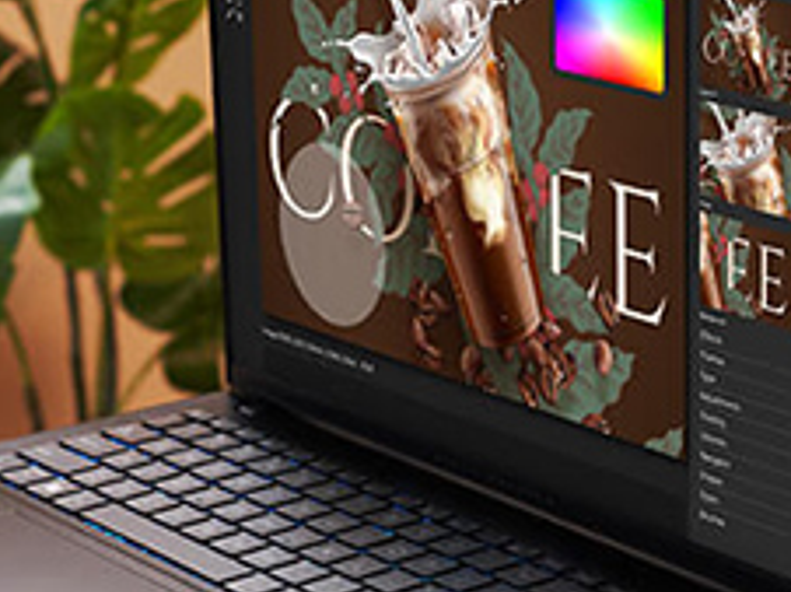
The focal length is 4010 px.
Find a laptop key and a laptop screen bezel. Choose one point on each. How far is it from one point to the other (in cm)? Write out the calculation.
Laptop key: at (166, 544), depth ≈ 145.0 cm
Laptop screen bezel: at (495, 425), depth ≈ 146.3 cm
Difference in the image plane ≈ 12.6 cm
Depth difference = 146.3 - 145.0 = 1.3 cm
Straight-line distance = √(difference in the image plane² + depth difference²) = √(12.6² + 1.3²) = 12.7 cm
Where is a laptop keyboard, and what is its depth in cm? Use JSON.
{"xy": [362, 562], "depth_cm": 142.6}
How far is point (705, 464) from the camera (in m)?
1.368
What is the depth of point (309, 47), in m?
1.506
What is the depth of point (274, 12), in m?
1.519
